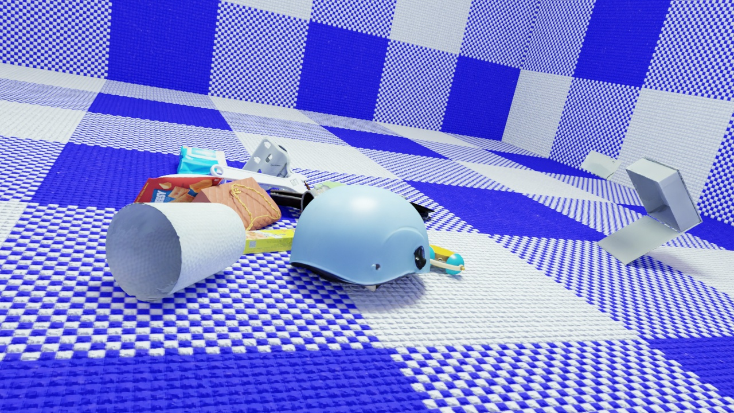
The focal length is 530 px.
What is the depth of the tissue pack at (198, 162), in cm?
133.2
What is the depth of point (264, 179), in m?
1.180
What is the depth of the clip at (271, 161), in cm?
131.5
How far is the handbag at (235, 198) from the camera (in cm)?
103.7
